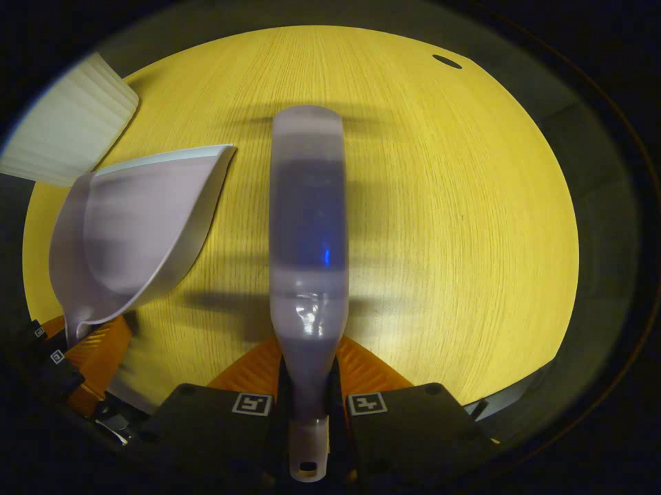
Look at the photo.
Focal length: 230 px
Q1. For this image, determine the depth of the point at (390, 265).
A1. approx. 14.3 cm

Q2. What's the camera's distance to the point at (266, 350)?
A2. approx. 11.2 cm

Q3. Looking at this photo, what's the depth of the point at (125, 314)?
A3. approx. 12.2 cm

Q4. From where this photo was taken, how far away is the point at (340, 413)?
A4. approx. 6.0 cm

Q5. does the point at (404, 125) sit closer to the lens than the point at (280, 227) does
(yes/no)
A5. no

